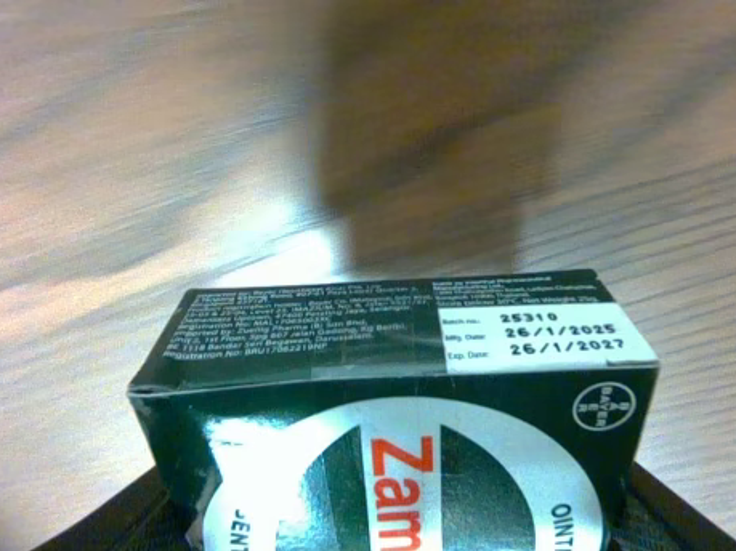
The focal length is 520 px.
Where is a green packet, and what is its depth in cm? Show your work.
Position in the image: (392, 423)
Edges: (145, 432), (642, 421)
Apparent size = √((642 − 145)² + (432 − 421)²) = 497 px
Actual size ≈ 6.4 cm
Depth = focal length × actual size / apparent size = 520 × 6.4 / 497 = 6.7 cm
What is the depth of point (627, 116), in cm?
10.5
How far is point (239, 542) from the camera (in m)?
0.074
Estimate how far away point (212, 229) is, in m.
0.127
